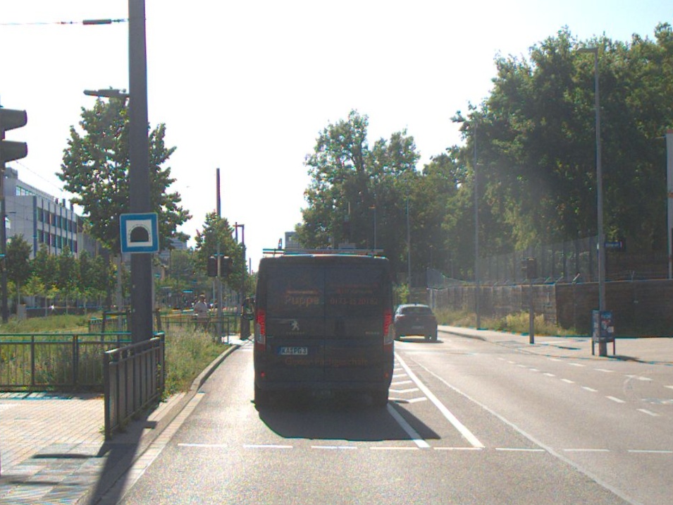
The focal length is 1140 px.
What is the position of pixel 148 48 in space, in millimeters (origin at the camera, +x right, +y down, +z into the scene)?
(-2991, -3083, 18165)

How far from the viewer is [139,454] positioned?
11.3m

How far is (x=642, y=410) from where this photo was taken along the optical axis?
654 inches

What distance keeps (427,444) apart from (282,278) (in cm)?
403

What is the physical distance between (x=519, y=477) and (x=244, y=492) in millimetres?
2698

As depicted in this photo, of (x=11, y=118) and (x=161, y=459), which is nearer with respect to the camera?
(x=11, y=118)

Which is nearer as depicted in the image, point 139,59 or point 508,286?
point 139,59

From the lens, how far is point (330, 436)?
13193mm

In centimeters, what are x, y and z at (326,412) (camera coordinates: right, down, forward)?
(-14, 218, 1622)

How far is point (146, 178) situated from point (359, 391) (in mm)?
14110

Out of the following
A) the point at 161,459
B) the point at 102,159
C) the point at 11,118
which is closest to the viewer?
the point at 11,118

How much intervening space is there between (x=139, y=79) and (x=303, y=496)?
10.6 meters

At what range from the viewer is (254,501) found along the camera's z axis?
894cm

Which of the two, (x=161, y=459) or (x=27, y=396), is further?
(x=27, y=396)

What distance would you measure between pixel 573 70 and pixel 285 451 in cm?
6150

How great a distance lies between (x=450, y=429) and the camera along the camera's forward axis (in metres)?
14.0

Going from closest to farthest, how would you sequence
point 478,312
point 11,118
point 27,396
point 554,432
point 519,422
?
point 11,118, point 554,432, point 519,422, point 27,396, point 478,312

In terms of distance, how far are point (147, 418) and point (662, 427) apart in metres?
6.69

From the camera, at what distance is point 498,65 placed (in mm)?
72837

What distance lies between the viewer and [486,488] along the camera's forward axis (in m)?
9.66

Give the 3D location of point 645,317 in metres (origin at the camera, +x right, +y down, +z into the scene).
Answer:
(12.43, 2.49, 45.97)

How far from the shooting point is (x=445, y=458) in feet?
38.1

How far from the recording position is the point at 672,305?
1792 inches
